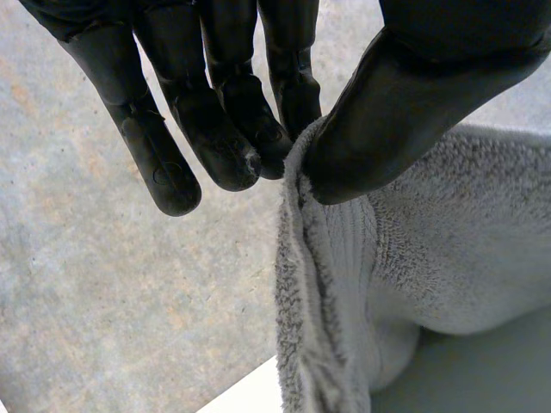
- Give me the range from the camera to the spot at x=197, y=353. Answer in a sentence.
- The camera is 0.570 metres from the spot at x=197, y=353.
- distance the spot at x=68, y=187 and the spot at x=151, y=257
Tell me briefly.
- Approximately 0.175 metres.
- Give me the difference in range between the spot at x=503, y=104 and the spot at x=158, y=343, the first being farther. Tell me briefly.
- Something like 0.292 metres.
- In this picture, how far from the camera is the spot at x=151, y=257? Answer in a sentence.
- The camera is 0.566 metres from the spot at x=151, y=257.
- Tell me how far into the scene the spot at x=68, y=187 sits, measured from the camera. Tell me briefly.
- Roughly 0.542 metres from the viewpoint.
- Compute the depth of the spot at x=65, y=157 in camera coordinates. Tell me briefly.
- 0.545 metres, roughly.
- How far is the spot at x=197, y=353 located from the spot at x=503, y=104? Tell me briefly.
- roughly 0.915 metres
